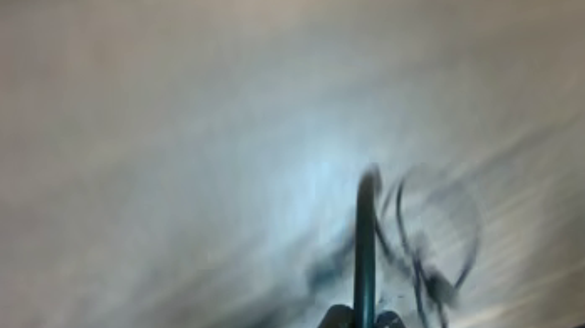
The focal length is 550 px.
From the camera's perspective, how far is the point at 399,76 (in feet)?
1.508

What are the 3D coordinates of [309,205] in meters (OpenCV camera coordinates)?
(0.014, 0.032, 0.433)

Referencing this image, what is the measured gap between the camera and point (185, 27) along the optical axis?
0.458 m

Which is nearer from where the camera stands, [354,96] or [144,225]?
[144,225]

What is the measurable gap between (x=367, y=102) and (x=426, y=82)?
0.056m

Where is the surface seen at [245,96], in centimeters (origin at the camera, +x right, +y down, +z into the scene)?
(-3.7, -5.5, 44.9)

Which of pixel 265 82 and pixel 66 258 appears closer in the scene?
pixel 66 258

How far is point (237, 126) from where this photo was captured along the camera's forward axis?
443mm

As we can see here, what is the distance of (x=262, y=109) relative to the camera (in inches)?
17.61

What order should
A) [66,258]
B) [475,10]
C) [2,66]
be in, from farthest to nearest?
[475,10]
[2,66]
[66,258]

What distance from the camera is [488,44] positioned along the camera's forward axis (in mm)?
471

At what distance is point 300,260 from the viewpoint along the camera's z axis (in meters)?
0.423

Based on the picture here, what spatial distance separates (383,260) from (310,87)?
0.152 m

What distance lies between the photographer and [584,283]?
43.0cm

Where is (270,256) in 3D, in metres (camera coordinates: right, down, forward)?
(-0.015, 0.070, 0.423)

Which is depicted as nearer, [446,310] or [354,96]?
[446,310]

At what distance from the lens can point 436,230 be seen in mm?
433

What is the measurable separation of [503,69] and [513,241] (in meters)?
0.154

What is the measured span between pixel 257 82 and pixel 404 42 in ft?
0.436

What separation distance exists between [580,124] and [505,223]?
12.0cm

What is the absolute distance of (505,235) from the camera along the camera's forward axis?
43.5 centimetres

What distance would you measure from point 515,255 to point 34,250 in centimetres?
36.5

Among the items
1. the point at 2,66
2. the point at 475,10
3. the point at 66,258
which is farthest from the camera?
the point at 475,10
